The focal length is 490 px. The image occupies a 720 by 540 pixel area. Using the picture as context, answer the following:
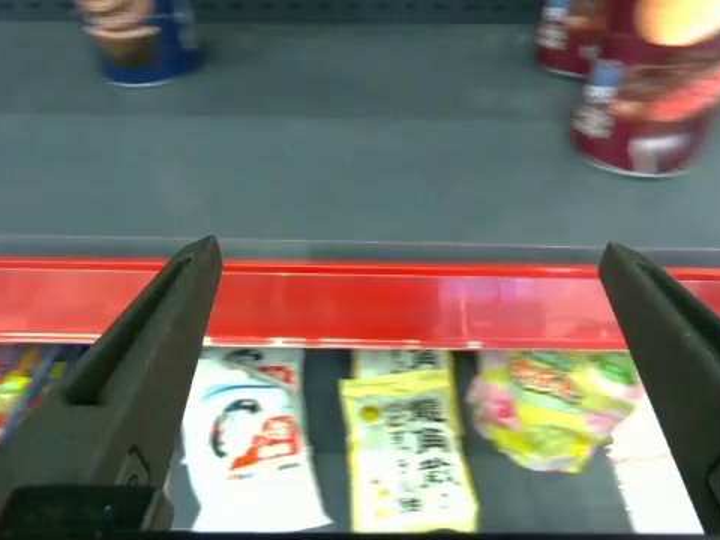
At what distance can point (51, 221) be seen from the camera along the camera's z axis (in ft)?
0.744

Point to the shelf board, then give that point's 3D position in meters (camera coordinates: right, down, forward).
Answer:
[348,152], at (-0.006, -0.063, 0.269)

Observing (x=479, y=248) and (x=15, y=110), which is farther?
(x=15, y=110)

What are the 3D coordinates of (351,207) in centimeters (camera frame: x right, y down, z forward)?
(-0.4, -2.9, 23.0)

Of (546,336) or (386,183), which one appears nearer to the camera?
(546,336)

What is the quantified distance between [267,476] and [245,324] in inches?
13.38

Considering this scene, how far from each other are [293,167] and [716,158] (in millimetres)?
229

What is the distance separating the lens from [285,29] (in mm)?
409

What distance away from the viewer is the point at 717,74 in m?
0.208

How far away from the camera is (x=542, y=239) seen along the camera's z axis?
0.692ft

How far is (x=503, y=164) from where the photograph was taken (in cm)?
25.8

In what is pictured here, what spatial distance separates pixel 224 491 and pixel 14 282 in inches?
14.18

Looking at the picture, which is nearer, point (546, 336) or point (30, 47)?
point (546, 336)

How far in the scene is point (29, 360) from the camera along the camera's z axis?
60.8 cm

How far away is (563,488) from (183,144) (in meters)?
0.511

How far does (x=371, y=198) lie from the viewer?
235 mm

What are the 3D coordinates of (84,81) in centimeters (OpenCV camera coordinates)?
(-18.7, -12.8, 34.2)

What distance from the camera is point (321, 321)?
21.1 centimetres
